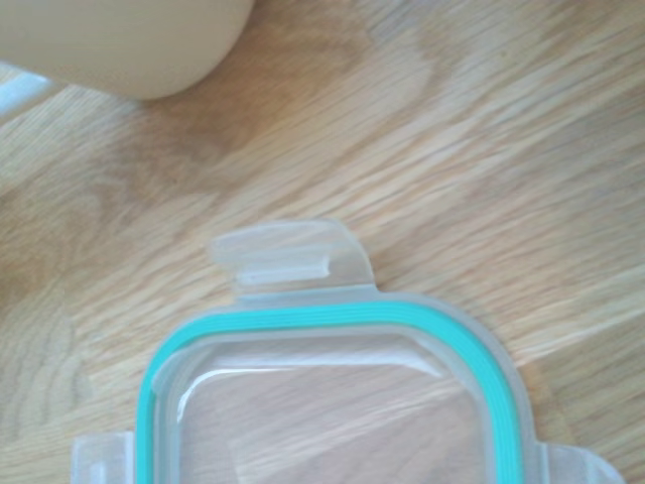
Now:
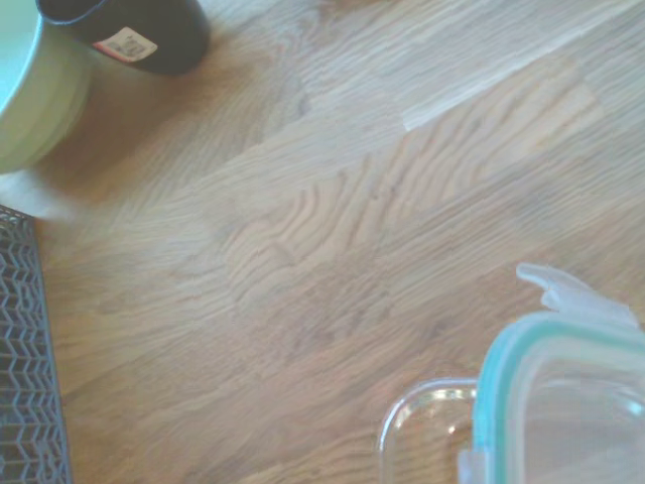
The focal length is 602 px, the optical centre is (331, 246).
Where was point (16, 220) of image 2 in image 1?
out of view
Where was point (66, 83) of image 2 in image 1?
out of view
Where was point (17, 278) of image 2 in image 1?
out of view
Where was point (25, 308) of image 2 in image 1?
out of view
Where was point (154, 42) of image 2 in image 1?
out of view
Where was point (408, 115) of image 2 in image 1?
[244, 447]
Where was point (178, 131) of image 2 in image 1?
out of view
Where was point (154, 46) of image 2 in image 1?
out of view
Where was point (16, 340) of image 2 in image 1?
out of view
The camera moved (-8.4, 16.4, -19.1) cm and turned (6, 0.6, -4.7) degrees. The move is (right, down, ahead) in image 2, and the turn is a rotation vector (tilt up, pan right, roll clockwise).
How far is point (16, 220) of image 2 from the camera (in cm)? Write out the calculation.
Same point in image 1: out of view, so can't triangulate
Estimated depth ≈ 48.6 cm
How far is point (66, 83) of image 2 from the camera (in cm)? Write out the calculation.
Same point in image 1: out of view, so can't triangulate
Estimated depth ≈ 44.8 cm
